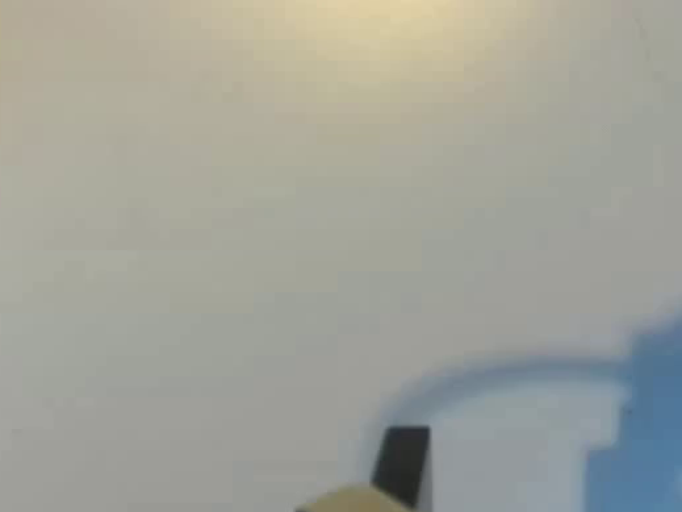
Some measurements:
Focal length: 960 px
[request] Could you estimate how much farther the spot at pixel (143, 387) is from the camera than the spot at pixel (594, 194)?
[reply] ~0.056 m.
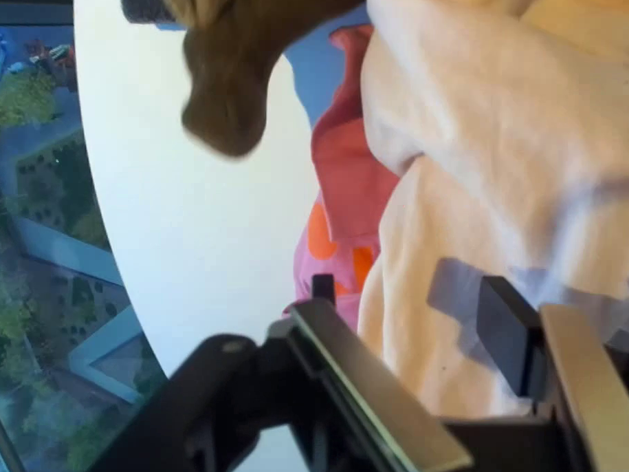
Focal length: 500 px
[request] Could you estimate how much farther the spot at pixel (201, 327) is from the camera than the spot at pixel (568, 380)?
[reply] ~0.373 m.
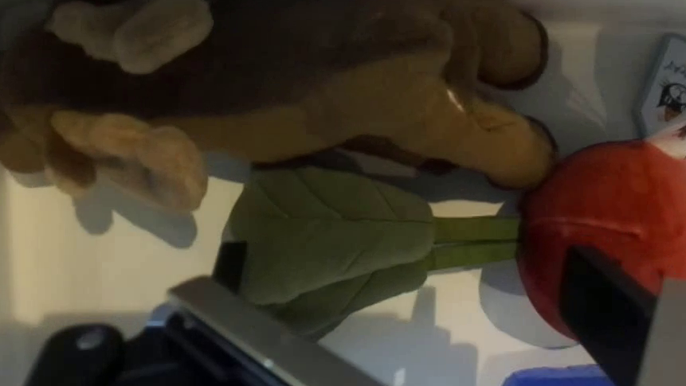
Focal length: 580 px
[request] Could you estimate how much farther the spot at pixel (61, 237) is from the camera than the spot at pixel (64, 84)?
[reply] ~0.064 m.
